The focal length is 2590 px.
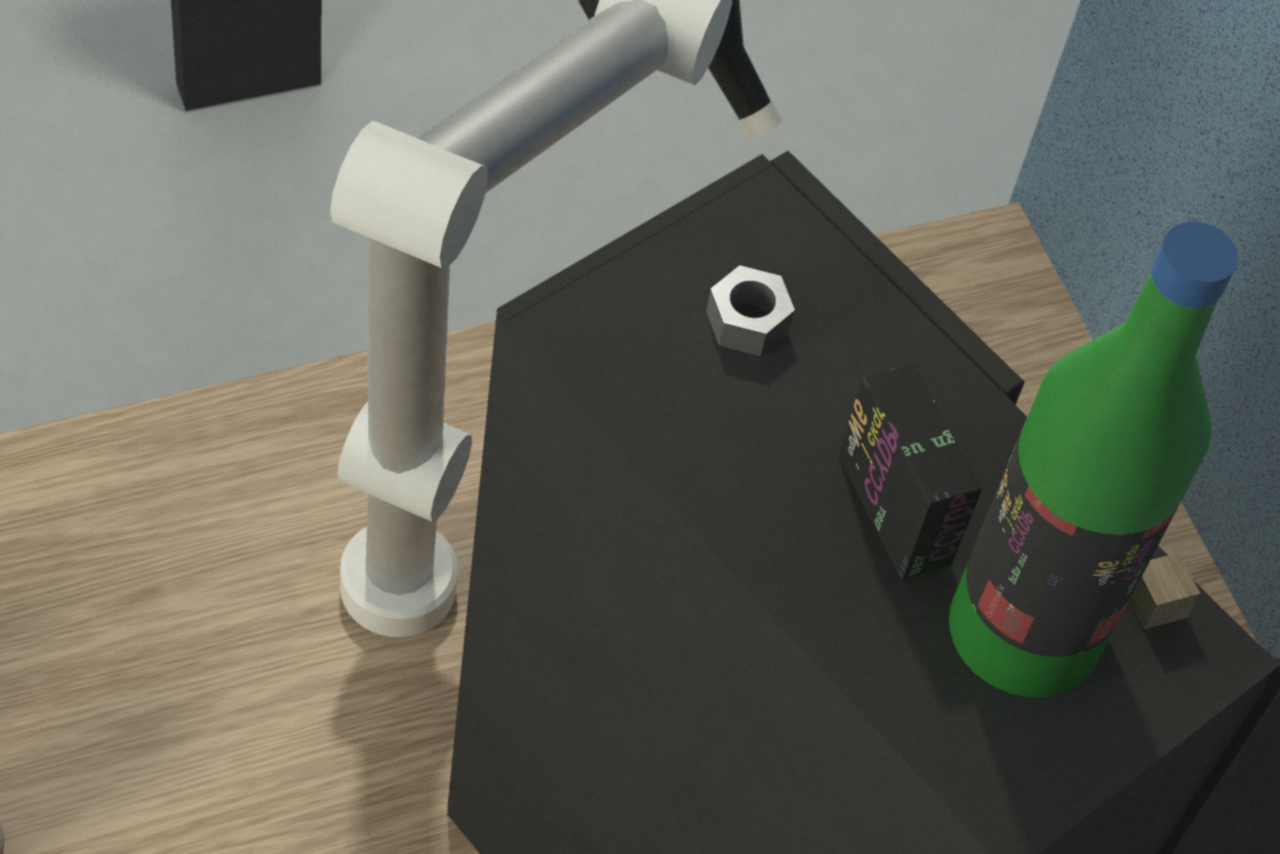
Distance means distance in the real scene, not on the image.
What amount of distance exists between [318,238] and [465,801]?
1.458 m

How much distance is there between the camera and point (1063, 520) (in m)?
1.121

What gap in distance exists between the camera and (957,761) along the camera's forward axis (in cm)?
121.9

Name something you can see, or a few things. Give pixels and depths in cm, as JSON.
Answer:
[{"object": "cube", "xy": [1164, 592], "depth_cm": 125.5}, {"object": "nut", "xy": [758, 295], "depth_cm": 134.8}]

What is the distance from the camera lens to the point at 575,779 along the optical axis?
1.582m

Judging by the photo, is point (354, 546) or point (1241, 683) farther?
point (354, 546)

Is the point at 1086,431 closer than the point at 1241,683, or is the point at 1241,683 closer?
the point at 1086,431

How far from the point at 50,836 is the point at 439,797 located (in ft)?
0.884

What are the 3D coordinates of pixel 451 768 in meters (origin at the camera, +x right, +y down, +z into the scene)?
(-0.129, 0.235, 1.776)

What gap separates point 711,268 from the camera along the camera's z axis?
4.484 ft

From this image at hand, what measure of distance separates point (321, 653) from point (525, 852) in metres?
0.251

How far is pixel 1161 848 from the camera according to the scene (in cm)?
144.2

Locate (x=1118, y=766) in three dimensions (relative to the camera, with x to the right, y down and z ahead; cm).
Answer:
(22.7, 16.1, 122.6)

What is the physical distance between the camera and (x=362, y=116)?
3238 millimetres

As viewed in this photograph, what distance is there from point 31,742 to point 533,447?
61.4 cm

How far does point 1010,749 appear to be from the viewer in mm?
1225

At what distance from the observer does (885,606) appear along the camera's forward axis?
1.262 meters

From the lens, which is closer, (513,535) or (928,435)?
(928,435)
